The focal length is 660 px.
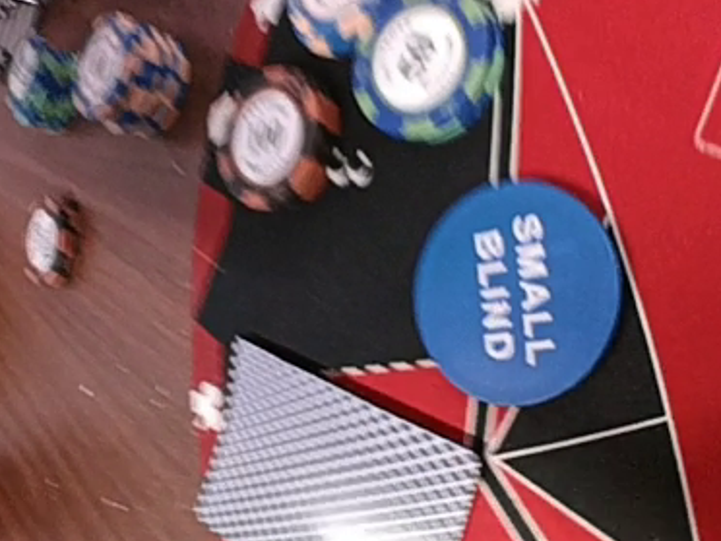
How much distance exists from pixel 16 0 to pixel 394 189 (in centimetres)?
28.7

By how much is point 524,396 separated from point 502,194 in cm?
4.4

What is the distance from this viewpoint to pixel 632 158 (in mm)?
127

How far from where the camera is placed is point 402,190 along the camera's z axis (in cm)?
16.3

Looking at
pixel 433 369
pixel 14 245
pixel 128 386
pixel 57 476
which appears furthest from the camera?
pixel 14 245

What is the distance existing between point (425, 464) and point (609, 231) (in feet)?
0.222

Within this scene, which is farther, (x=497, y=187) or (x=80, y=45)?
(x=80, y=45)

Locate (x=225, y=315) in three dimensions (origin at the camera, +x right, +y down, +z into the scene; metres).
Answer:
(-0.042, 0.014, 0.202)

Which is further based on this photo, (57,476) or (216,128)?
(57,476)

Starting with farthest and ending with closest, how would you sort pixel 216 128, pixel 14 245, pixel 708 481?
pixel 14 245, pixel 216 128, pixel 708 481

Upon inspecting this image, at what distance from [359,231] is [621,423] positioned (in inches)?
3.22

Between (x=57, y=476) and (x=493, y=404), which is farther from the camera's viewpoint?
(x=57, y=476)

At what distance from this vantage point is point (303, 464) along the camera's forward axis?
17.4cm

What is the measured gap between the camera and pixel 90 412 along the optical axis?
0.843 feet

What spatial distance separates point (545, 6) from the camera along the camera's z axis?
0.465ft

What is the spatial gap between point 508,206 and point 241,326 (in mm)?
93

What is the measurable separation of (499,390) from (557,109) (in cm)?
6.3

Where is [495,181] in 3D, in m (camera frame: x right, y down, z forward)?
(0.031, -0.020, 0.147)

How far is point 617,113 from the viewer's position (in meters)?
0.130

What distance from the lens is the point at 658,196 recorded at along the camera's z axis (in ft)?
0.405

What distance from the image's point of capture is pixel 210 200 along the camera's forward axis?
211mm

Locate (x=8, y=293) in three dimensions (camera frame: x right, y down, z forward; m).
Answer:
(-0.191, 0.012, 0.324)

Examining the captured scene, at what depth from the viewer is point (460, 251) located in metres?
0.148
